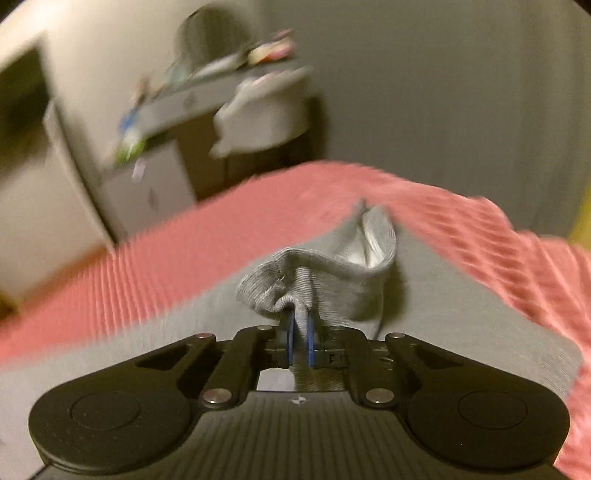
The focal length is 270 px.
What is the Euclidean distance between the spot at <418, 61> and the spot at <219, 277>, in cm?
Approximately 103 centimetres.

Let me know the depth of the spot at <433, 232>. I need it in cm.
Approximately 28 centimetres.

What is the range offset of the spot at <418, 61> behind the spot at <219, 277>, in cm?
Approximately 46 centimetres.

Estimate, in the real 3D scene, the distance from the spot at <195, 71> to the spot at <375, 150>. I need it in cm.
Approximately 116 centimetres.

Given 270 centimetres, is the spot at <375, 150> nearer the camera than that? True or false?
True.

